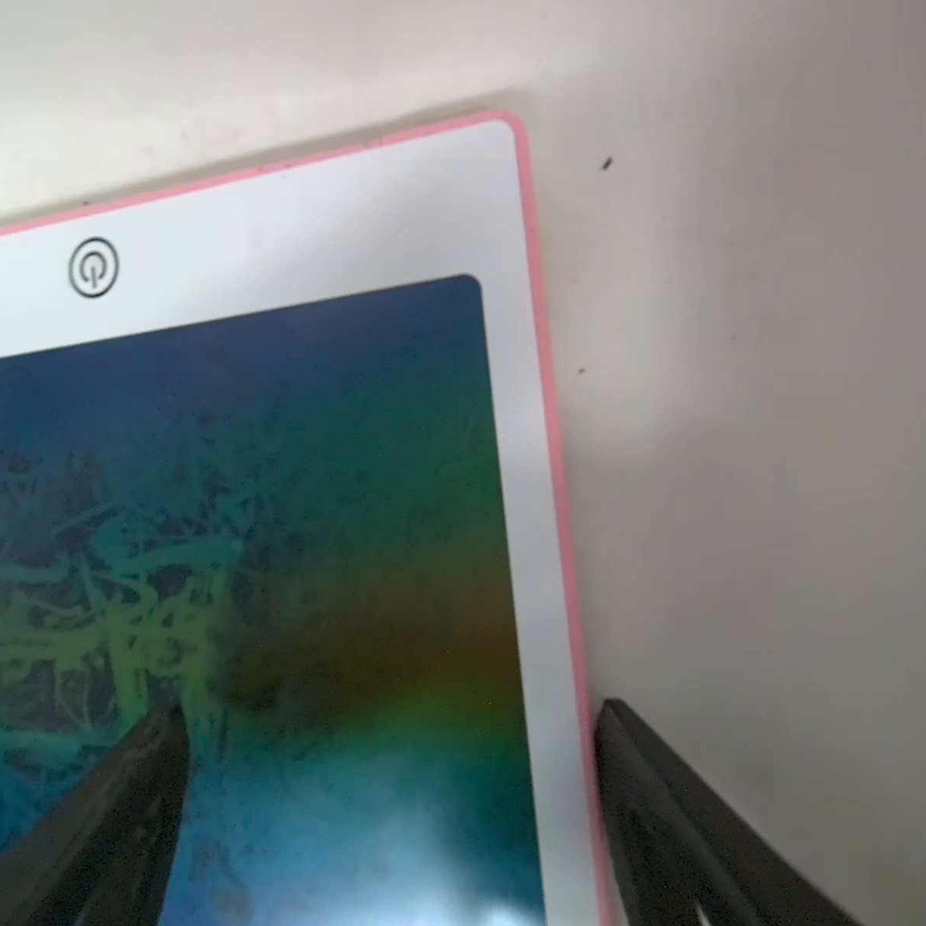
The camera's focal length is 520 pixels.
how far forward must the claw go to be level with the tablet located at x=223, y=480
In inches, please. 1.1
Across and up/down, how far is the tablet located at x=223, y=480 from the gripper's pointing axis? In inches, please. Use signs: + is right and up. (-1.4, 1.4)
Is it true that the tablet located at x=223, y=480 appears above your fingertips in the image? Yes.
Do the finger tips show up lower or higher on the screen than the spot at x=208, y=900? Higher.
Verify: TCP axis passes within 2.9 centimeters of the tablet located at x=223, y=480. No.
